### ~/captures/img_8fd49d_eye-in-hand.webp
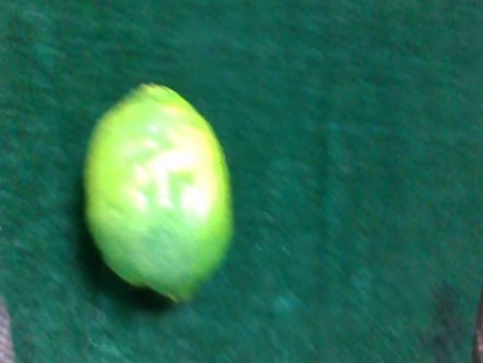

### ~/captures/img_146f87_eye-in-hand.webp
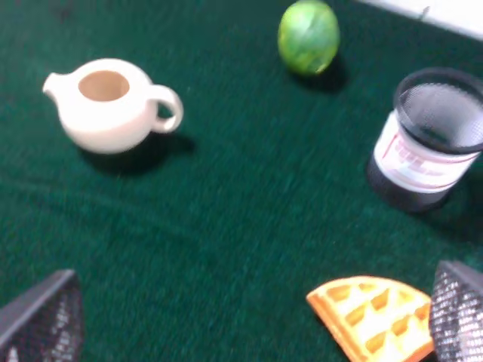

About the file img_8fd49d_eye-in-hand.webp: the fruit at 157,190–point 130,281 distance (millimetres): 39
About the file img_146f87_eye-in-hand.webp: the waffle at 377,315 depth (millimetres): 341
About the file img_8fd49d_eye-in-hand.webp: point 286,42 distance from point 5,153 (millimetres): 145
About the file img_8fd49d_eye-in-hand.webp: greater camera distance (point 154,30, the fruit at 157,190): point 154,30
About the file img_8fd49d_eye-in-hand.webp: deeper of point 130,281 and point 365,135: point 365,135
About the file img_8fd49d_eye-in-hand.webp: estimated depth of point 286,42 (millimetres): 307
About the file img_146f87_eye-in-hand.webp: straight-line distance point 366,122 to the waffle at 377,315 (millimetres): 223
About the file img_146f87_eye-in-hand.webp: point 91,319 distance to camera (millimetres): 362
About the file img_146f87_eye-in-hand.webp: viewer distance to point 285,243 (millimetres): 407
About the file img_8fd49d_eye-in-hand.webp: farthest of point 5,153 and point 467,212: point 467,212
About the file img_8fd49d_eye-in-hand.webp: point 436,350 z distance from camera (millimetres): 318
